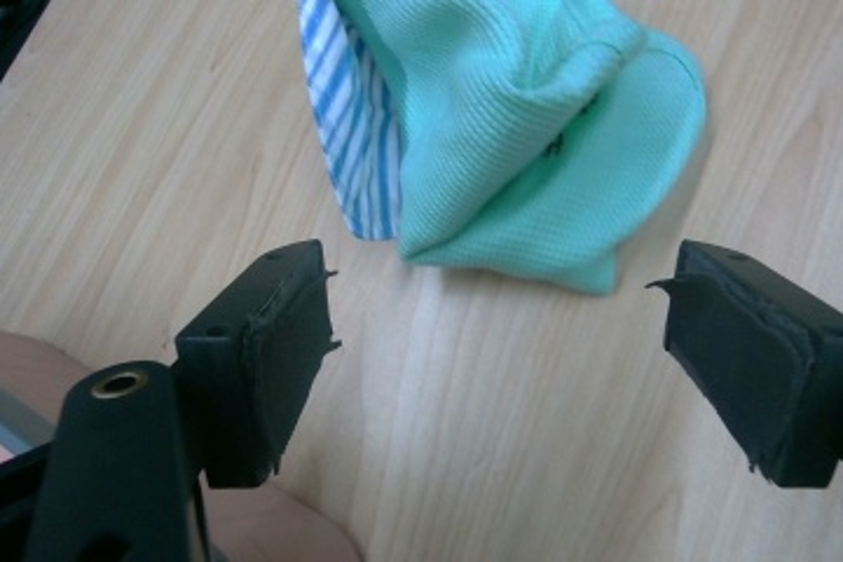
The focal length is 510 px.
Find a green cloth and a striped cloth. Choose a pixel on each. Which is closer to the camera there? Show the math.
Green cloth: pixel (549, 97), depth ≈ 14.7 cm
Striped cloth: pixel (366, 197), depth ≈ 19.7 cm
Compare the depths: 14.7 < 19.7
Closer to the camera: green cloth
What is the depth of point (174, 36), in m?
0.306
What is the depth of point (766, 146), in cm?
18.5
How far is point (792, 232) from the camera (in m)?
0.175
